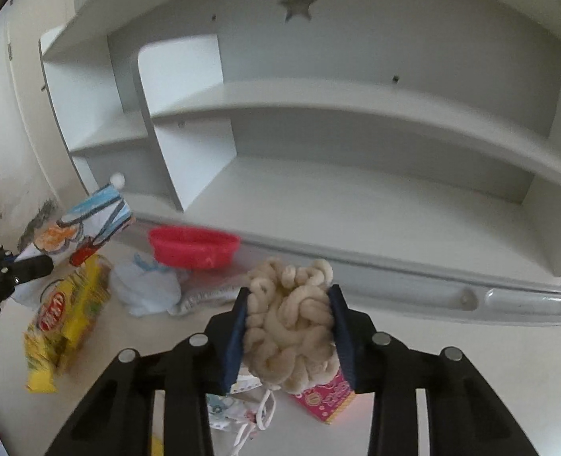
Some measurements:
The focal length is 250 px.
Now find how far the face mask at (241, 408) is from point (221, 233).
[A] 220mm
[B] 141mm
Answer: B
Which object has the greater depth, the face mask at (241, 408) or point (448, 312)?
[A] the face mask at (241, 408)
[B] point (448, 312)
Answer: B
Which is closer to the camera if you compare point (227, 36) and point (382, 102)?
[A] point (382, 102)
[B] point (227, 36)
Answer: A
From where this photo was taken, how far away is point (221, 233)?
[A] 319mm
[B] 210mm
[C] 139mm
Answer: B
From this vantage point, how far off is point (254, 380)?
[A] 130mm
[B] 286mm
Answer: A
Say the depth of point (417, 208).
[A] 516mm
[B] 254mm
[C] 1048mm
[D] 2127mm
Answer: B
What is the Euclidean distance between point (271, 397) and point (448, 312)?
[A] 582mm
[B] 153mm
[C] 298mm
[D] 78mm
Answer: B
